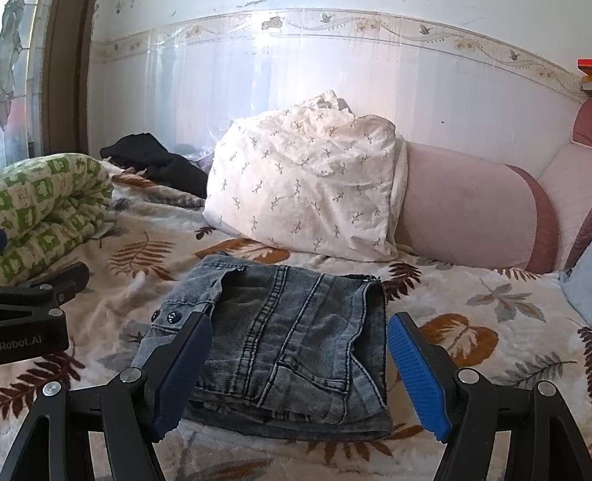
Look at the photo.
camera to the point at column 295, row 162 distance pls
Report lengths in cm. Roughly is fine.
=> 54 cm.
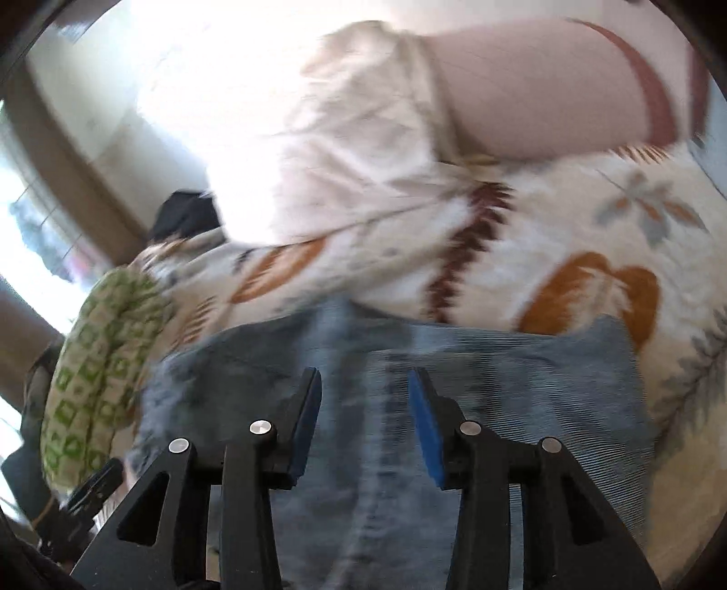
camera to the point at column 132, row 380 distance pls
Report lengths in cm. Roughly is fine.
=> 36 cm.
